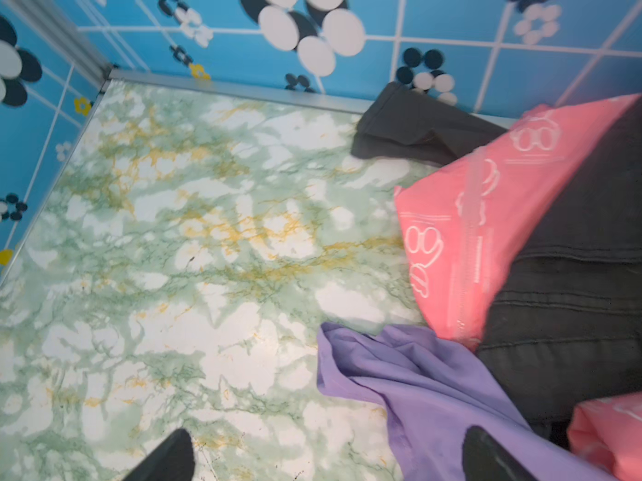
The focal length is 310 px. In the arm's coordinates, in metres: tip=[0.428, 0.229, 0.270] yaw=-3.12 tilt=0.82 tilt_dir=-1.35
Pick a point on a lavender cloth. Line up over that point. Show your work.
Lavender cloth: at (405, 380)
Spot straight below the gripper: (367, 401)
Gap right in the image ~ 0.035 m
Gap up in the image ~ 0.017 m
Image right, in the arm's axes = (cos(yaw), sin(yaw)) = (cos(-3.12), sin(-3.12)) = (-1.000, -0.022)
Image up, in the arm's axes = (-sin(yaw), cos(yaw)) = (0.022, -1.000)
Move = gap right * image right + gap up * image up = 0.035 * (-1.000, -0.022) + 0.017 * (0.022, -1.000) = (-0.035, -0.018) m
Target = tip + move = (0.428, 0.229) + (-0.035, -0.018) = (0.393, 0.211) m
Distance to move = sqrt((-0.035)**2 + (-0.018)**2) = 0.039 m
Lined up to begin with (within 0.02 m)? 0.039 >= 0.02, so no
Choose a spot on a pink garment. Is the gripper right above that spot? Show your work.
Pink garment: at (469, 213)
Spot straight below the gripper: (367, 401)
Gap right in the image ~ 0.109 m
Gap up in the image ~ 0.162 m
Image right, in the arm's axes = (cos(yaw), sin(yaw)) = (cos(-3.12), sin(-3.12)) = (-1.000, -0.022)
Image up, in the arm's axes = (-sin(yaw), cos(yaw)) = (0.022, -1.000)
Move = gap right * image right + gap up * image up = 0.109 * (-1.000, -0.022) + 0.162 * (0.022, -1.000) = (-0.105, -0.164) m
Target = tip + move = (0.428, 0.229) + (-0.105, -0.164) = (0.323, 0.065) m
Distance to move = sqrt((-0.105)**2 + (-0.164)**2) = 0.195 m
Lined up (within 0.02 m)? 0.195 >= 0.02, so no
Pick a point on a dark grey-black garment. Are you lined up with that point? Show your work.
Dark grey-black garment: at (616, 311)
Spot straight below the gripper: (367, 401)
Gap right in the image ~ 0.192 m
Gap up in the image ~ 0.063 m
Image right, in the arm's axes = (cos(yaw), sin(yaw)) = (cos(-3.12), sin(-3.12)) = (-1.000, -0.022)
Image up, in the arm's axes = (-sin(yaw), cos(yaw)) = (0.022, -1.000)
Move = gap right * image right + gap up * image up = 0.192 * (-1.000, -0.022) + 0.063 * (0.022, -1.000) = (-0.191, -0.067) m
Target = tip + move = (0.428, 0.229) + (-0.191, -0.067) = (0.237, 0.162) m
Distance to move = sqrt((-0.191)**2 + (-0.067)**2) = 0.202 m
Lined up (within 0.02 m)? 0.202 >= 0.02, so no
